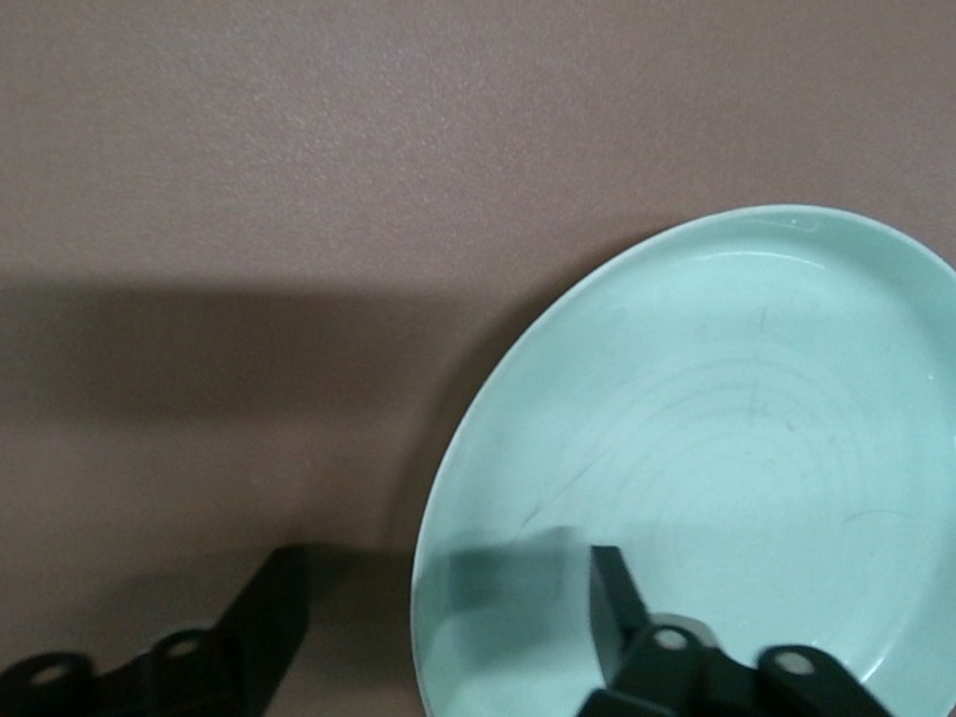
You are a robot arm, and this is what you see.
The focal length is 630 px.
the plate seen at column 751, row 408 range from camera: 16.7 cm
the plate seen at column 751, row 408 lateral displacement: right: 8.2 cm
